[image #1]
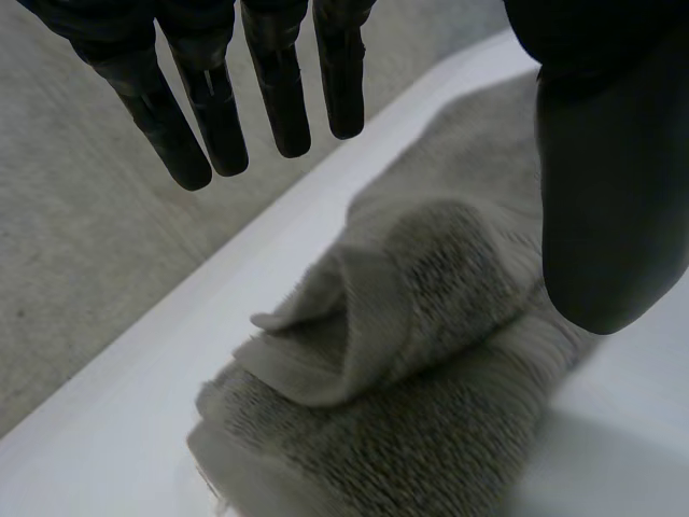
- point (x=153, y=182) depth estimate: 58.7cm
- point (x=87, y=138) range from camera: 54.1cm
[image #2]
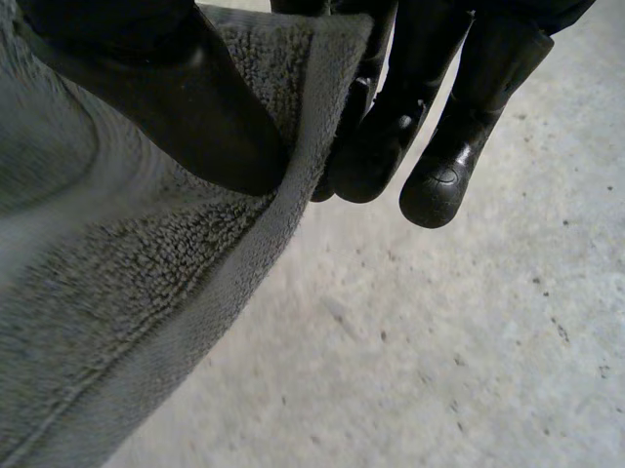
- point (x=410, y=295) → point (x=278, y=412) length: 22.9cm
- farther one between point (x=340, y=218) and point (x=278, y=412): Point (x=340, y=218)
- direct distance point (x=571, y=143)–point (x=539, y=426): 49.6cm
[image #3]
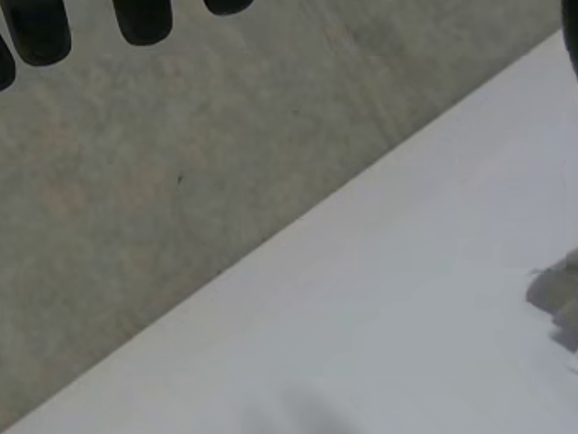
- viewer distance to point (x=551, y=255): 36.1cm
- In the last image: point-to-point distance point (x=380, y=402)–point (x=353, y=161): 38.3cm
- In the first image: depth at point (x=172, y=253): 60.5cm
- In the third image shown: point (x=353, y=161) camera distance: 67.8cm
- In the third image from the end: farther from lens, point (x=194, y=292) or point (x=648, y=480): Point (x=194, y=292)
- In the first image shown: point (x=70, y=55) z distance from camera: 52.7cm
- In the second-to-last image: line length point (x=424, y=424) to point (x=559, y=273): 31.5cm
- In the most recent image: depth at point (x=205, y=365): 47.7cm
